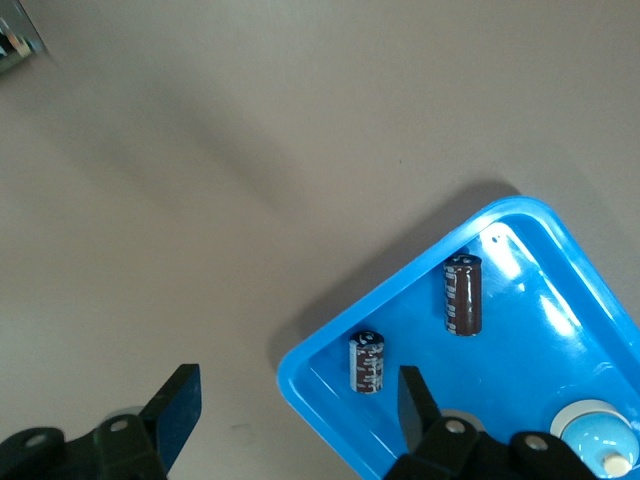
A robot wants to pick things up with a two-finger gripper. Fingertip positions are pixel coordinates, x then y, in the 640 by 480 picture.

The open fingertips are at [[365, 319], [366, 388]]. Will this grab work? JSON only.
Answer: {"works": true}

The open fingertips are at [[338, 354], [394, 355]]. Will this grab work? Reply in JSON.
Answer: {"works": true}

